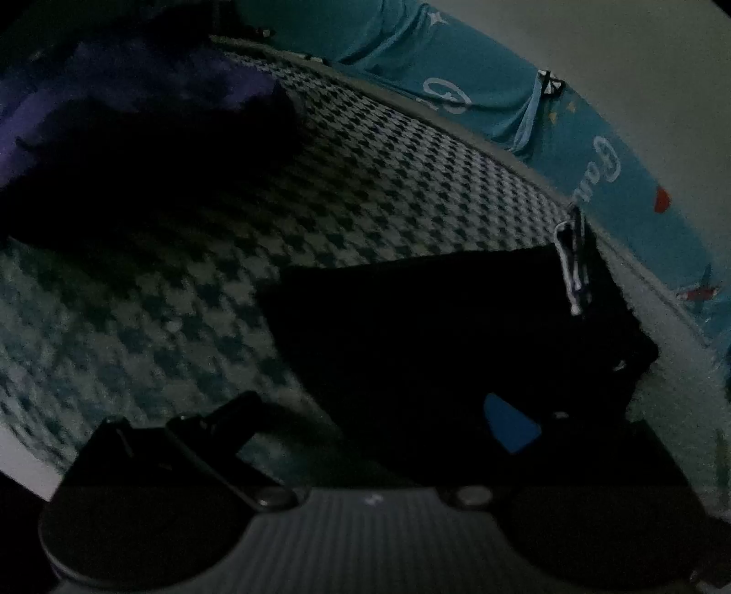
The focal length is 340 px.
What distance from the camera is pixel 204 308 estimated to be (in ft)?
0.525

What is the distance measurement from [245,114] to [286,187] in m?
0.067

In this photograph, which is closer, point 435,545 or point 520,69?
point 435,545

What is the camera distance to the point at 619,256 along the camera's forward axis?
503mm

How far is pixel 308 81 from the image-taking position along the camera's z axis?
1.227 feet

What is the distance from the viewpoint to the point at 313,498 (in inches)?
2.47

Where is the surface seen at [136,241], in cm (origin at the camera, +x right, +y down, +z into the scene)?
(-13.9, -4.0, 15.9)

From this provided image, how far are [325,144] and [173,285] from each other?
20.9cm

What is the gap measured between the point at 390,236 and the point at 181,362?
176mm

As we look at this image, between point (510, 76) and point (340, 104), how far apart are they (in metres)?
0.276

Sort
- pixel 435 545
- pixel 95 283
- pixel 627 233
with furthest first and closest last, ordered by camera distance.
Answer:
pixel 627 233, pixel 95 283, pixel 435 545

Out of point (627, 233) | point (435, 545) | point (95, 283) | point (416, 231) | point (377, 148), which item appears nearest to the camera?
point (435, 545)

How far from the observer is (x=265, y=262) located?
0.193 m

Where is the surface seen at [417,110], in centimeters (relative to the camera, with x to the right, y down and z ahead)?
(6.2, -28.9, 42.7)

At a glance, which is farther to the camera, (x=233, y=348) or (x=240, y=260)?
(x=240, y=260)

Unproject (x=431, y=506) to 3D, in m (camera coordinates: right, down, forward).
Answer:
(0.011, 0.040, 0.060)

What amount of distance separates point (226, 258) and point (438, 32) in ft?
1.534

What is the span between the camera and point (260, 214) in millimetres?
212

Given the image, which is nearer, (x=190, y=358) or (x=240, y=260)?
(x=190, y=358)

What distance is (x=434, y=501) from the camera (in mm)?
61

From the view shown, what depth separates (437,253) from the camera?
0.270 meters

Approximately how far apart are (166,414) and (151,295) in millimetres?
63

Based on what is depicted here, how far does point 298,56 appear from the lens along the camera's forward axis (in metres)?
0.385
